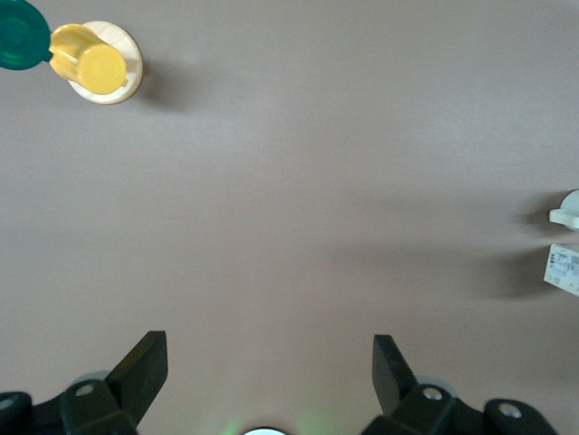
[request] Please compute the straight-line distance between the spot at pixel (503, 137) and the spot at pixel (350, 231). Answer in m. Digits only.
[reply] 0.310
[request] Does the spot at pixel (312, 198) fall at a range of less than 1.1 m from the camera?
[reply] Yep.
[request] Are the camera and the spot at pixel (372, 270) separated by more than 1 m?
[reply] Nope.
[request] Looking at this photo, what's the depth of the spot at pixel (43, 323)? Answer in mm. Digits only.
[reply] 690
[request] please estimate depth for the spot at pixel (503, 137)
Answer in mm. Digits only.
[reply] 604
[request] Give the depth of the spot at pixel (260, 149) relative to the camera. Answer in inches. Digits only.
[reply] 24.3
